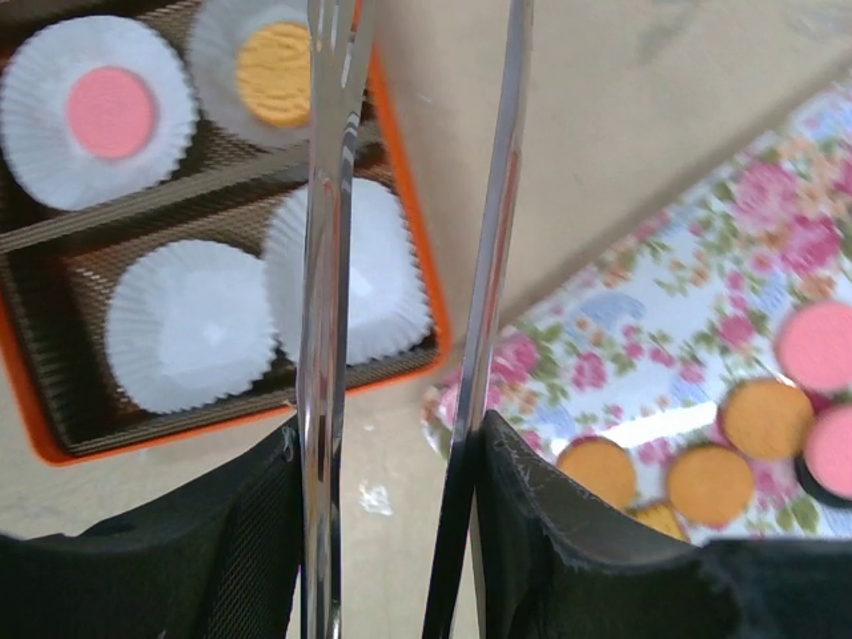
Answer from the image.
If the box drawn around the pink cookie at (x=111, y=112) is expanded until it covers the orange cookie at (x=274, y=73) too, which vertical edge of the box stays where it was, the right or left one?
left
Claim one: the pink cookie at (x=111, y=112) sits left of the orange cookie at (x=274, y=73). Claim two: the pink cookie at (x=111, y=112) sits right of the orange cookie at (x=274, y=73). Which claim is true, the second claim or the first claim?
the first claim
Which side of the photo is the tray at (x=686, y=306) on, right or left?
right
